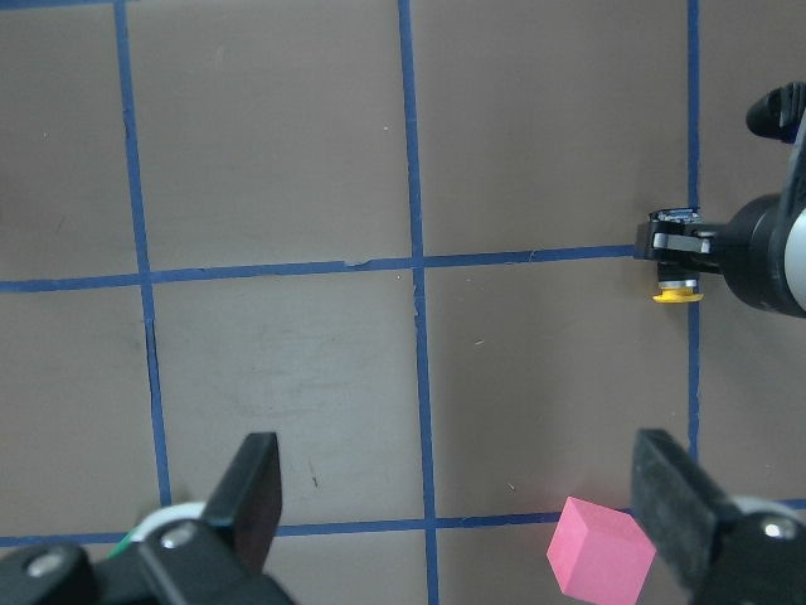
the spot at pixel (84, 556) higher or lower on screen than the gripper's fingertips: lower
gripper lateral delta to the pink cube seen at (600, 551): right 0.13 meters
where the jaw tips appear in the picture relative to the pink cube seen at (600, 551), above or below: above
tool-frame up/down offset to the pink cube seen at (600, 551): down 0.22 meters
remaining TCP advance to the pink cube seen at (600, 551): 0.27 meters
